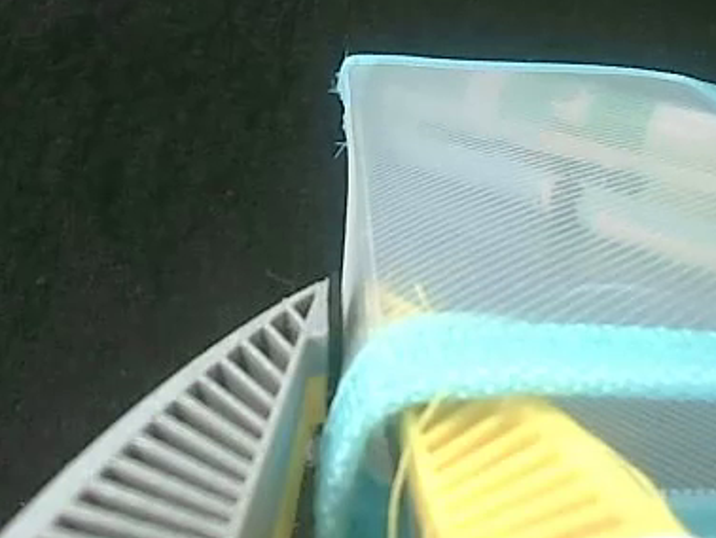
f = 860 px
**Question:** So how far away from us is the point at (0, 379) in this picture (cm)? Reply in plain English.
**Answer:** Measured from the camera, the point at (0, 379) is 30.4cm away.

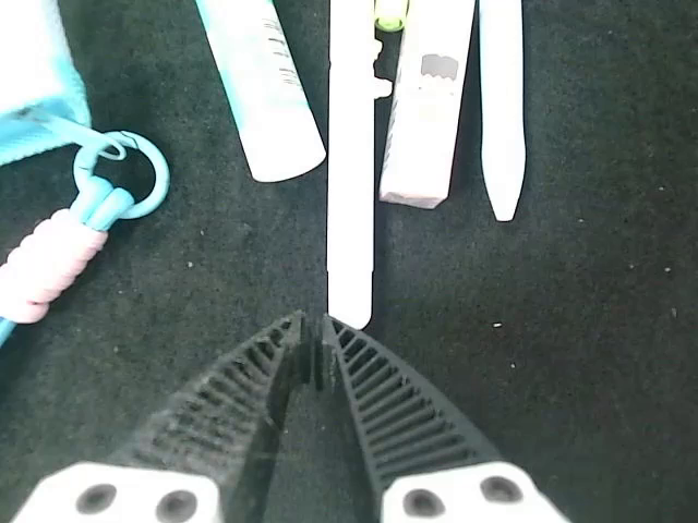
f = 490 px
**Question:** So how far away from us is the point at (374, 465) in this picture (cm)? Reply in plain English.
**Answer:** Measured from the camera, the point at (374, 465) is 8.4cm away.

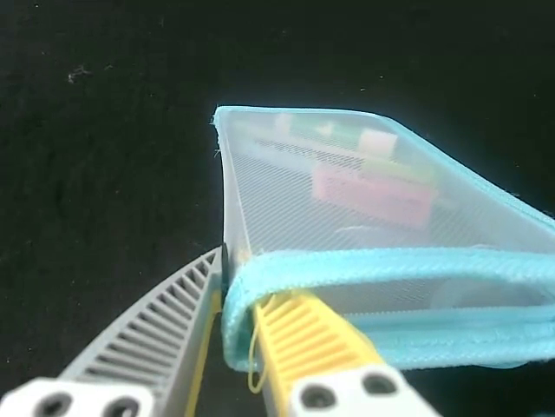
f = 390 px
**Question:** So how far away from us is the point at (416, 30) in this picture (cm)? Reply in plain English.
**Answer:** Measured from the camera, the point at (416, 30) is 35.5cm away.

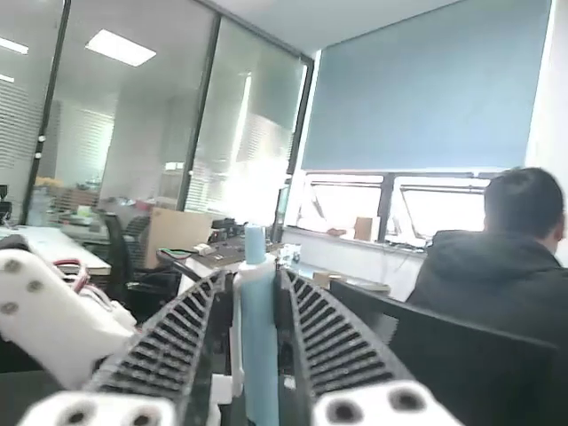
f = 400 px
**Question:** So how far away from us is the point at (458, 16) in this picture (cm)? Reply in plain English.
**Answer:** Measured from the camera, the point at (458, 16) is 243.8cm away.

